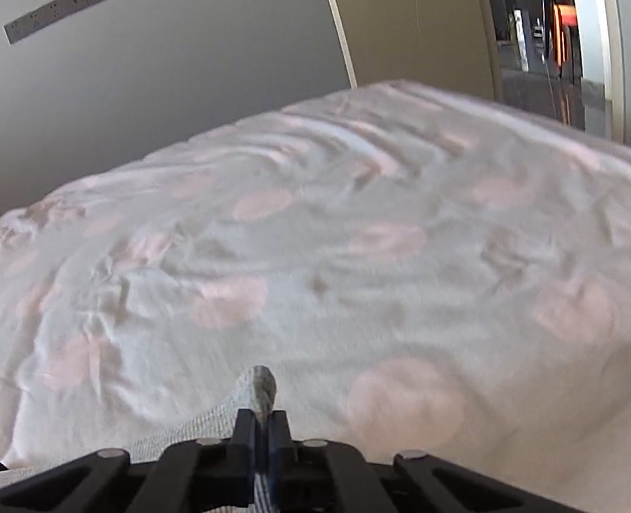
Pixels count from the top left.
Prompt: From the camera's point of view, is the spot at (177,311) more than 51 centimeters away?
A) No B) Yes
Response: A) No

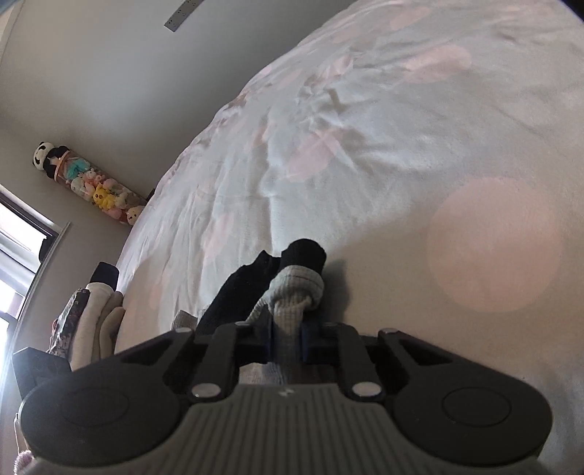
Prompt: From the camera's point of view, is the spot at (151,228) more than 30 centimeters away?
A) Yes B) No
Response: A) Yes

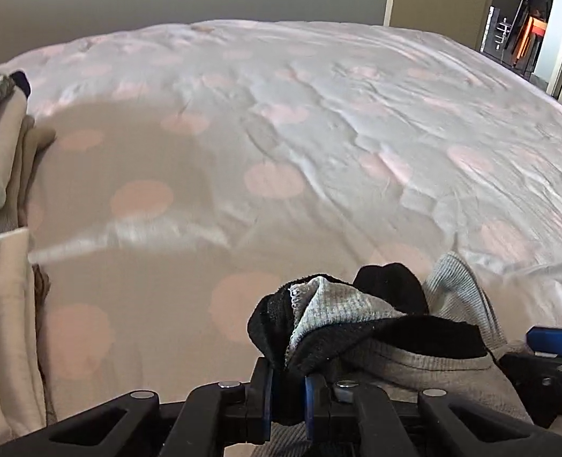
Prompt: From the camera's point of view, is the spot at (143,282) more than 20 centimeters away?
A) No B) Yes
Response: B) Yes

